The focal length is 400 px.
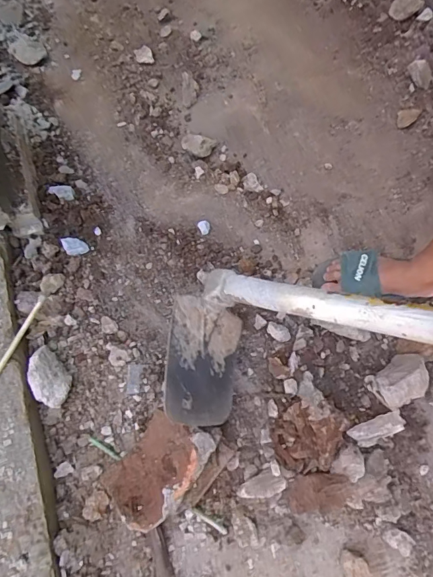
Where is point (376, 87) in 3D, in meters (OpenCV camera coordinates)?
(0.408, -0.512, 1.029)

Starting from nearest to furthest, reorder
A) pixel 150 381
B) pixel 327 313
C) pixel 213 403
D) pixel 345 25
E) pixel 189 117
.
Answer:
1. pixel 327 313
2. pixel 213 403
3. pixel 150 381
4. pixel 189 117
5. pixel 345 25

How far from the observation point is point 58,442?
736 mm

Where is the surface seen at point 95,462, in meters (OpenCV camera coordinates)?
(-0.222, 0.318, 0.741)

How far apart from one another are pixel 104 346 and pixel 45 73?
70.9 cm

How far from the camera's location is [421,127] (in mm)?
980

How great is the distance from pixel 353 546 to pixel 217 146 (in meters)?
0.849

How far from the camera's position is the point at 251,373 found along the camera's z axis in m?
0.791

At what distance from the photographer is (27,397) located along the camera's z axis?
707 mm

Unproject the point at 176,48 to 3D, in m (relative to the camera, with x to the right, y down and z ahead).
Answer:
(-0.103, -0.616, 1.038)

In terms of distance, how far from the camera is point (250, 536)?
68.8cm

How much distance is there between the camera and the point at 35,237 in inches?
33.37

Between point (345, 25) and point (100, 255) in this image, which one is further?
point (345, 25)

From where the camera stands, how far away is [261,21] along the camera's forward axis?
1086mm

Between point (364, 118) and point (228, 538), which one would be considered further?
point (364, 118)

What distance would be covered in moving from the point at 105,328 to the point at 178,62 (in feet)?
2.300

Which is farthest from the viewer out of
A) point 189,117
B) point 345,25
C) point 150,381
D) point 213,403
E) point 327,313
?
point 345,25

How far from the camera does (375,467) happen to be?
71.1 centimetres

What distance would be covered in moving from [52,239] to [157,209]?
0.230 m

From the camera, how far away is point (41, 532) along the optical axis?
63.8cm

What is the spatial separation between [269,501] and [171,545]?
18.5 centimetres

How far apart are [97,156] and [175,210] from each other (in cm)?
23.1
